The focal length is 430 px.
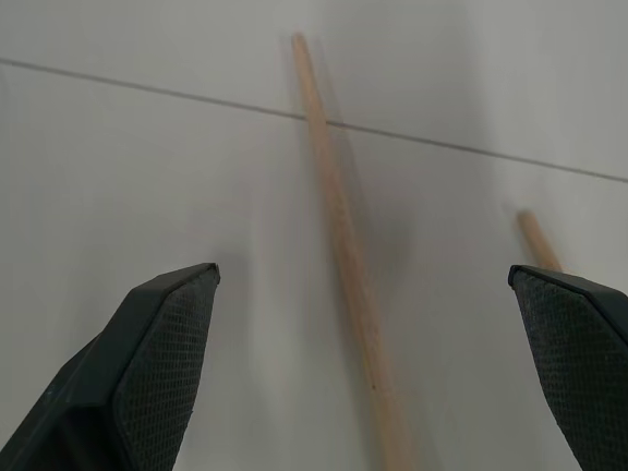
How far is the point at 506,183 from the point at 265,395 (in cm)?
10.3

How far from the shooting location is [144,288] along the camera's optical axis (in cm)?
7.7

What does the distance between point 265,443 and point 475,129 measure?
12.1cm

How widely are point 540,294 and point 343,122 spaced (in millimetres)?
85

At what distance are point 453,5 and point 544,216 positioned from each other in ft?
0.291

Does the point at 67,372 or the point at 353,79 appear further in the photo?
the point at 353,79

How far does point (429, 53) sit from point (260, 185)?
8.1cm

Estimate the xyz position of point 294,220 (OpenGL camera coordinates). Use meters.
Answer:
(-0.006, 0.004, -0.132)

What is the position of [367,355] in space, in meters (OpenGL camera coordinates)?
(0.015, -0.034, -0.119)

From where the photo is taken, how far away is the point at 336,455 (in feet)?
0.361

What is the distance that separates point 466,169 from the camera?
14.5 centimetres

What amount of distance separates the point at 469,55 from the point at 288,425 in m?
0.142

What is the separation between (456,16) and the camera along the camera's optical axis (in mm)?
164

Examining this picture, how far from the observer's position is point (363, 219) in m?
0.134

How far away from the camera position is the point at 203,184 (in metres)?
0.135

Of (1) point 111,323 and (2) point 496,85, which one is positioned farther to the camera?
(2) point 496,85

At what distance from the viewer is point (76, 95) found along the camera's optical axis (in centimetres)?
14.4

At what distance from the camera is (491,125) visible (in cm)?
15.1

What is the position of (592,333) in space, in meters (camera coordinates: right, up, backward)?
(0.046, -0.016, -0.069)

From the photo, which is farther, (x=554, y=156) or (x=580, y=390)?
(x=554, y=156)

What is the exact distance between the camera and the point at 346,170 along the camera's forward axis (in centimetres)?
14.0
